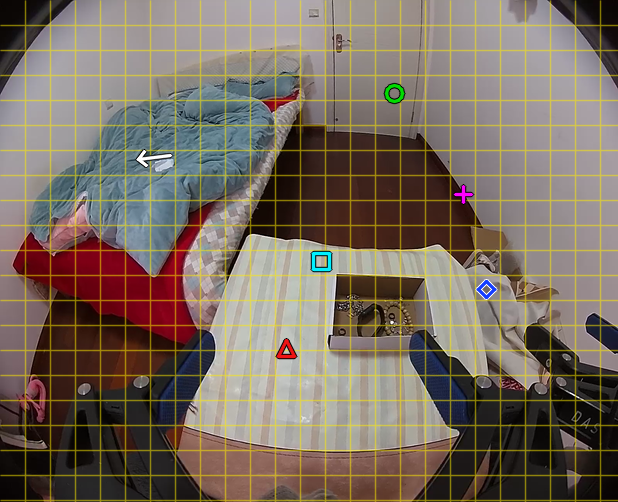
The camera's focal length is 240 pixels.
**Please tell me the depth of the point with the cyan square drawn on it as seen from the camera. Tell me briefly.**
The point with the cyan square drawn on it sits about 53.9 cm away.

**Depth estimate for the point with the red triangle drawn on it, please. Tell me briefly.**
Its depth is about 41.3 cm.

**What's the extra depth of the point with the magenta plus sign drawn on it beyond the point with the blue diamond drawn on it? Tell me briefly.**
Roughly 61.3 cm farther from the camera.

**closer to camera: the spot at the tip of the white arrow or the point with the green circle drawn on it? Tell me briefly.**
the spot at the tip of the white arrow

